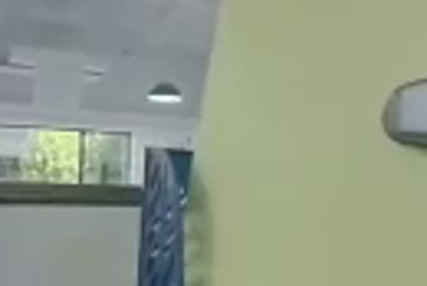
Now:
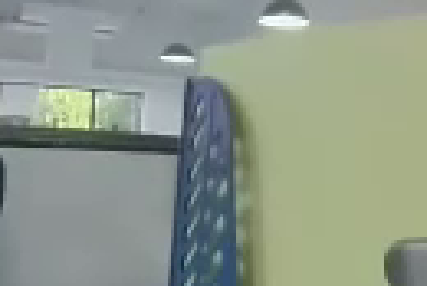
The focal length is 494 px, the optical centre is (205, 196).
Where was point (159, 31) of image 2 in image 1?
[146, 71]
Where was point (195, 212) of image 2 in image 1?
[157, 278]
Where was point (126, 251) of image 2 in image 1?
out of view
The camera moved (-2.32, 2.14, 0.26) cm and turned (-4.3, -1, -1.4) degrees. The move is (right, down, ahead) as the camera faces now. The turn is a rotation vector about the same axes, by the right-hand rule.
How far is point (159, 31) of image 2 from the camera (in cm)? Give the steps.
Match in image 1: (146, 71)
Lens distortion: too large to triangulate
Depth ≈ 609.2 cm
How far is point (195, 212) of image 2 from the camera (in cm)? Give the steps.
Match in image 1: (157, 278)
Lens distortion: small
With the camera's turn undone = (157, 278) rotated by (4.3, 1, 1.4) degrees = (165, 239)
Parallax in x = 165 - 195 = -30 px
Pixels from centre = 165 - 205 = -40 px
Depth = (focal length · move right - pixels from centre · move ahead) / parallax = (494 · (-2.32) - (-40) · 0.26) / (-30) = (-1146.08 - (-10.4)) / (-30) = -1135.68 / (-30) = 37.9 cm
